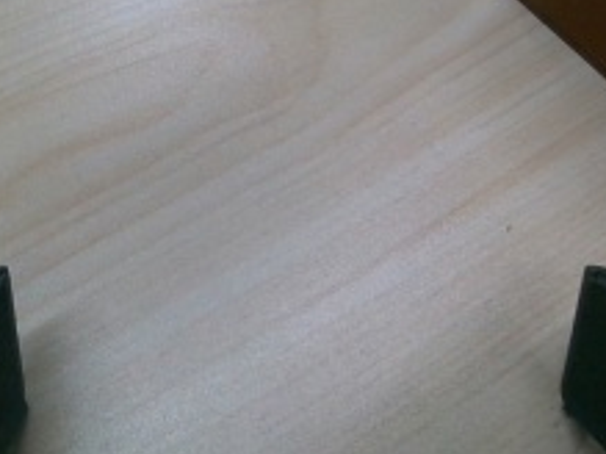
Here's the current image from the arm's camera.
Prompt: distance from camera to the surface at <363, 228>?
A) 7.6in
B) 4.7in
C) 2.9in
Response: B)

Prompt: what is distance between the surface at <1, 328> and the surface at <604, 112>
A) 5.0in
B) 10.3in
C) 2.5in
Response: A)

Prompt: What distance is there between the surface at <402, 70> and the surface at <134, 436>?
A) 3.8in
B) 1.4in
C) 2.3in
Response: A)

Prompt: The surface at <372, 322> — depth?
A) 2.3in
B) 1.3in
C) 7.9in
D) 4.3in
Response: D)

